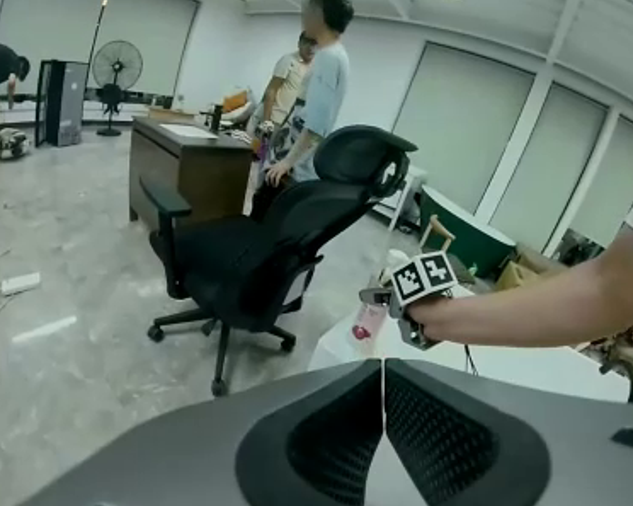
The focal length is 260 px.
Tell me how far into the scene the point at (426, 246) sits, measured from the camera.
Roughly 6 ft.
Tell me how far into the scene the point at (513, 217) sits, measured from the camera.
Roughly 8 ft.
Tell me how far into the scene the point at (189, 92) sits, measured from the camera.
Roughly 15 ft.
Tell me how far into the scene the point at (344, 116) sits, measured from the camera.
Roughly 12 ft.
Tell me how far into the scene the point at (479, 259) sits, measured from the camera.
Roughly 7 ft.
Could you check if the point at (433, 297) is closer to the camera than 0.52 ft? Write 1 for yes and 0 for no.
0
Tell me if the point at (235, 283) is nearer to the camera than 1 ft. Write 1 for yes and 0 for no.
0
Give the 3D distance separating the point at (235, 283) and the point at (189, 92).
Roughly 18 ft.
